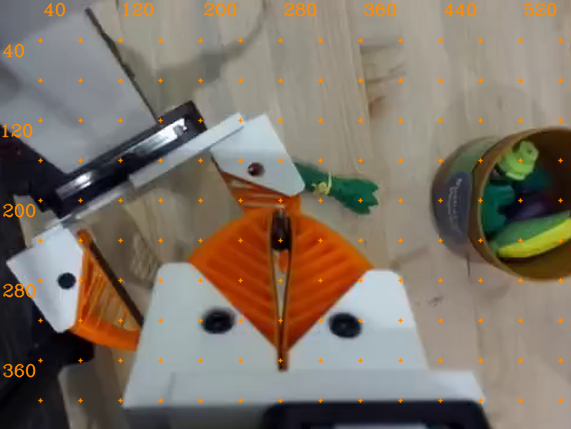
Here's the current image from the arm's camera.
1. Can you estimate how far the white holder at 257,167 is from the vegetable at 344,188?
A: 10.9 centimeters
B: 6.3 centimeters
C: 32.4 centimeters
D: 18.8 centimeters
D
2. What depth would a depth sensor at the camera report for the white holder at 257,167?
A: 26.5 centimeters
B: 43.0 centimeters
A
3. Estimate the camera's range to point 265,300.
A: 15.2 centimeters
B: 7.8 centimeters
A
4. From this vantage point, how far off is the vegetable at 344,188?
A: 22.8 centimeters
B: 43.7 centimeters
B
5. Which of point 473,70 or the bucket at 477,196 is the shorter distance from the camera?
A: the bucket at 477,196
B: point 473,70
A
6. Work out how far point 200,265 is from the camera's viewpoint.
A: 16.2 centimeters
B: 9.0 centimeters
A
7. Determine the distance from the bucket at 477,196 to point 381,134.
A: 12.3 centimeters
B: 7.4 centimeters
A
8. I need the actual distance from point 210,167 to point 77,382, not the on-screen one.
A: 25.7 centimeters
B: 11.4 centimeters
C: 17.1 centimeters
A
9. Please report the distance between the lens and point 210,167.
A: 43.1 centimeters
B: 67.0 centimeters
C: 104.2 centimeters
A
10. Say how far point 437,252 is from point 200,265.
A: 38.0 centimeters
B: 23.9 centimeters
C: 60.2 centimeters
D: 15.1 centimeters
A
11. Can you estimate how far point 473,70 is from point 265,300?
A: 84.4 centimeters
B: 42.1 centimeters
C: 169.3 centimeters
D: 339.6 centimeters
B
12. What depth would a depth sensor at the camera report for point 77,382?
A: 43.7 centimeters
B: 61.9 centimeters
A
